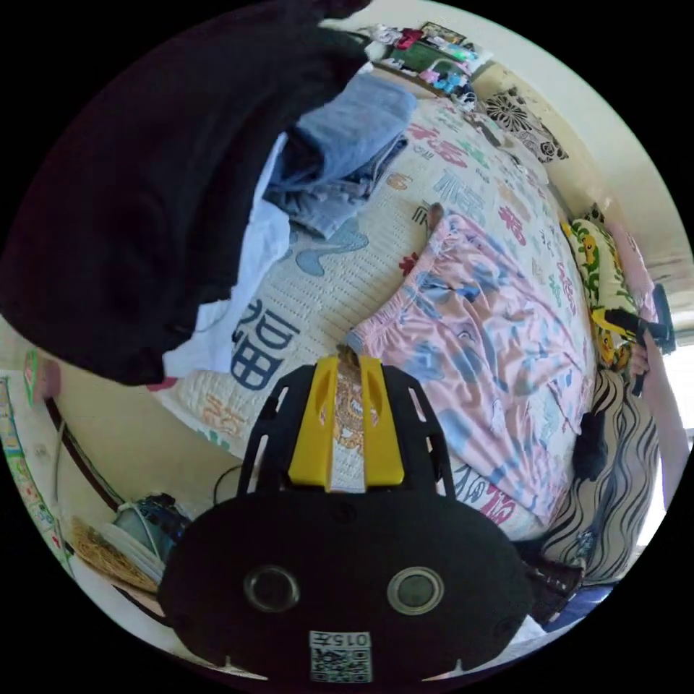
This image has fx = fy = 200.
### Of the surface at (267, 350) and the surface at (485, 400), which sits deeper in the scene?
surface at (485, 400)

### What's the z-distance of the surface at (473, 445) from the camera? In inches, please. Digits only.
11

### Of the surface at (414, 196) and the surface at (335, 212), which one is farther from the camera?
surface at (414, 196)

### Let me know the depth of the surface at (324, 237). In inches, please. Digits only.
10

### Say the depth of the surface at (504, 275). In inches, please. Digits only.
13

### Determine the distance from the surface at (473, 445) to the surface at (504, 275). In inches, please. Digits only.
14

